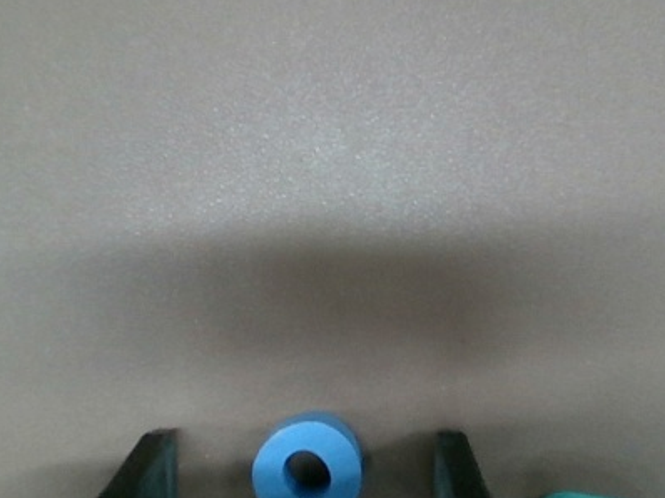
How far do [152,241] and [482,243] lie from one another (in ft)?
0.259

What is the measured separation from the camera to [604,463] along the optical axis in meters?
0.155

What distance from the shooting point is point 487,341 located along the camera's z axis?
155mm

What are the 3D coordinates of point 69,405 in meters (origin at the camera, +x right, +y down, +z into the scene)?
(-0.064, 0.038, 0.160)

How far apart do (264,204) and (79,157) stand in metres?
0.046

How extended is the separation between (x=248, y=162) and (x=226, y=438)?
0.218 ft

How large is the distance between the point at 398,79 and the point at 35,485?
0.132 m

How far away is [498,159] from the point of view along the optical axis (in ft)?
0.500

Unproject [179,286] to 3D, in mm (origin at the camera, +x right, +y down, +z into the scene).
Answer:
(-37, 9, 157)

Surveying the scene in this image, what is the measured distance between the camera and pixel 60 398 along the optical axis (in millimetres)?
160

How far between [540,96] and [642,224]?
39 millimetres

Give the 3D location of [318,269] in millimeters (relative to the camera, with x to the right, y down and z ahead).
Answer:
(-3, 5, 156)

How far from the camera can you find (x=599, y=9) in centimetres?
15.0

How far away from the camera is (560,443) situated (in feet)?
0.510

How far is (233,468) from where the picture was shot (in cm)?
15.9

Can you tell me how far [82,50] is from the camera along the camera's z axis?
15.5cm

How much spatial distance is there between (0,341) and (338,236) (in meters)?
0.086

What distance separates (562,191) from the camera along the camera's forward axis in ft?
0.500
